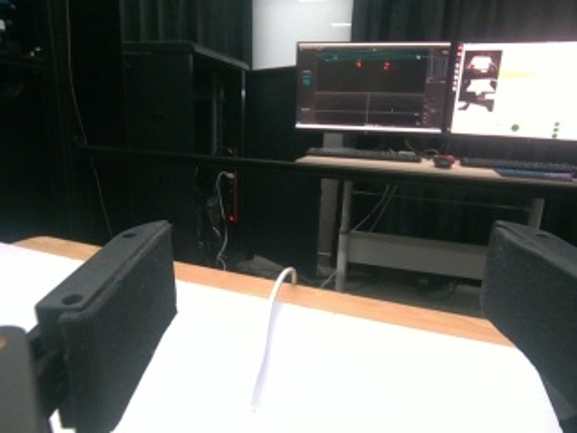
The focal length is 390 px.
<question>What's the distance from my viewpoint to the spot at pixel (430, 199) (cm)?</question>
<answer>~206.3 centimeters.</answer>
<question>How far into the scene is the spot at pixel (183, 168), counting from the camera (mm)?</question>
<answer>~1669 millimeters.</answer>
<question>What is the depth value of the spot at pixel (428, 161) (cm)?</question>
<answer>~151.5 centimeters.</answer>
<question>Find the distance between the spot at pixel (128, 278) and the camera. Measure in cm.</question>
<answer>~7.4 centimeters.</answer>
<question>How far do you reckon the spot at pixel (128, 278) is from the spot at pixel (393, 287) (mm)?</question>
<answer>~2230 millimeters.</answer>
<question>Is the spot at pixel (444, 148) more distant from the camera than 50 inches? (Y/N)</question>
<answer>Y.</answer>
